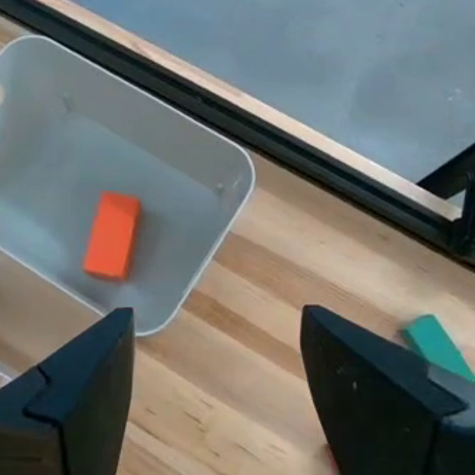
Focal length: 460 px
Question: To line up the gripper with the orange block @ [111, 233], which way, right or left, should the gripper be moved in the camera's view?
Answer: left

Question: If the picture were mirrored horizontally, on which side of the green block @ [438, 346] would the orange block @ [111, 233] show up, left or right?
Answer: right

